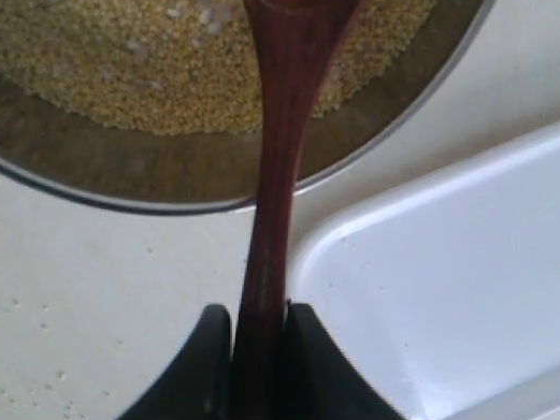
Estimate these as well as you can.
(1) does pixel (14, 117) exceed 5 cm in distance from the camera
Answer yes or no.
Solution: yes
